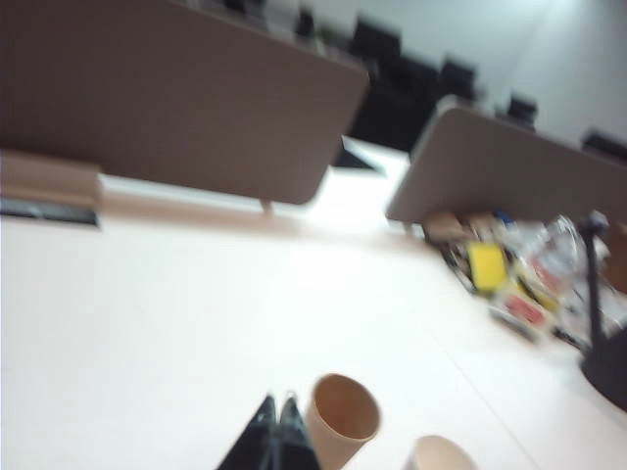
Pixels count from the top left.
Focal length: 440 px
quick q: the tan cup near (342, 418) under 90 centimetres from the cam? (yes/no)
Yes.
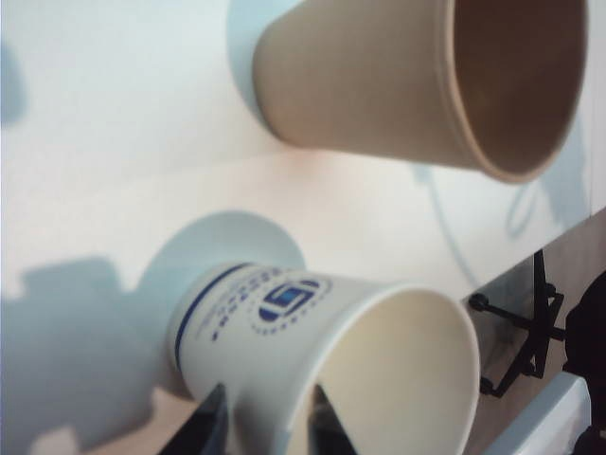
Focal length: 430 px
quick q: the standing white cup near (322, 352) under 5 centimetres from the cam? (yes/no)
No.
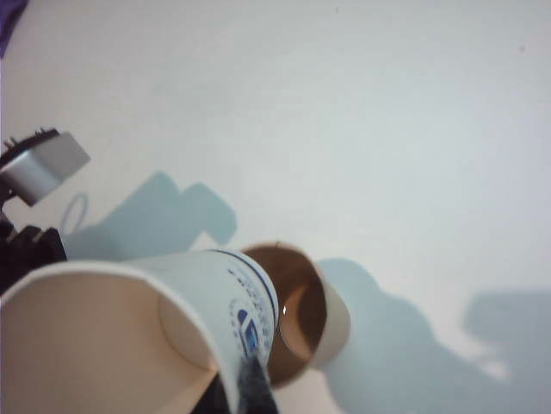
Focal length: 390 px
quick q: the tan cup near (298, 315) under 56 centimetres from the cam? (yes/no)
Yes.
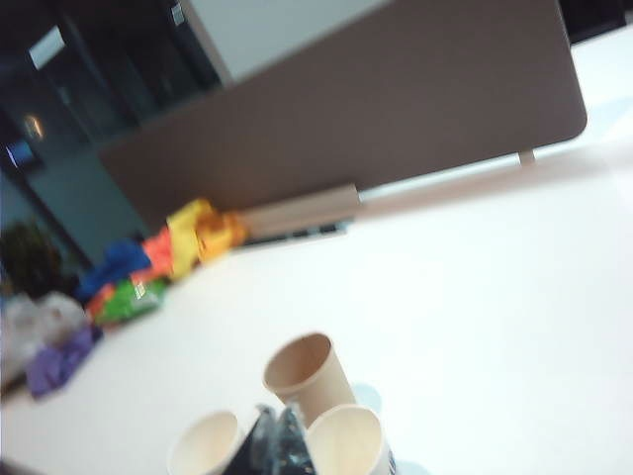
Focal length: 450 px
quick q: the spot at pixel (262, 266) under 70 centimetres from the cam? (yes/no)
No.
